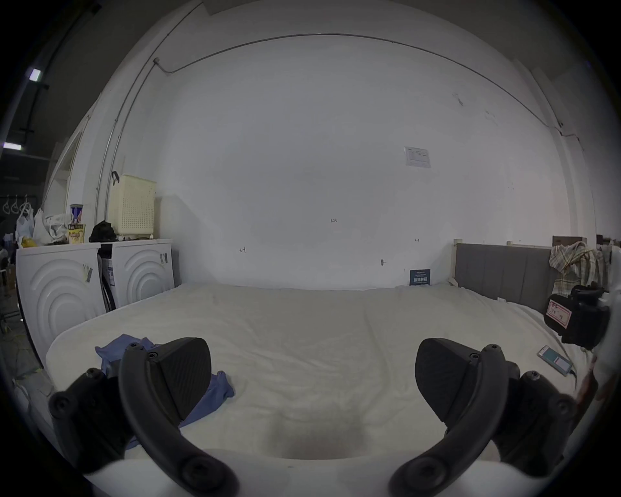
(1) How far from the camera would you say the spot at <228, 343> is? Use cm.
Solution: 48.7
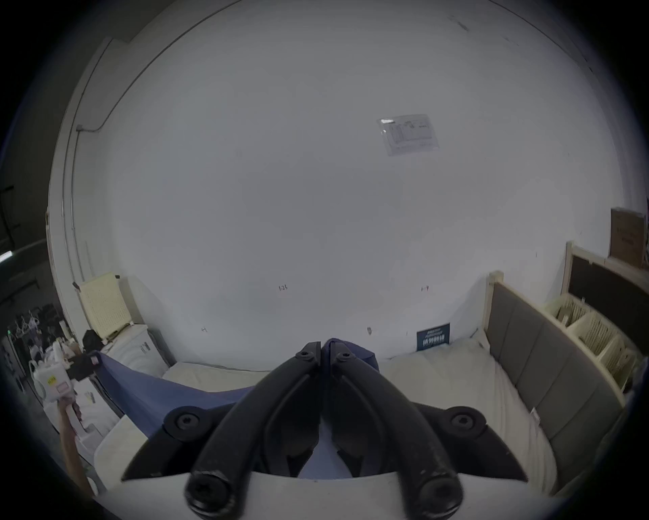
(2) How far from the camera would you say the spot at <463, 327> is? Use cm.
Solution: 75.1
